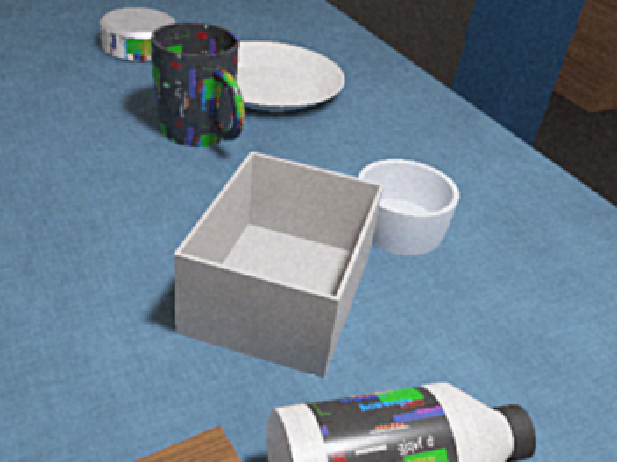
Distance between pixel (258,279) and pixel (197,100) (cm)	26.0cm
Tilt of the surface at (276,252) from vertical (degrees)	90 degrees
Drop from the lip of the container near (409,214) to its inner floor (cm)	3.7cm
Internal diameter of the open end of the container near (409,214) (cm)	7.4cm
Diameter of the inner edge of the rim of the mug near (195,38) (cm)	7.2cm
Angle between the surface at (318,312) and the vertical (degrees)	0 degrees
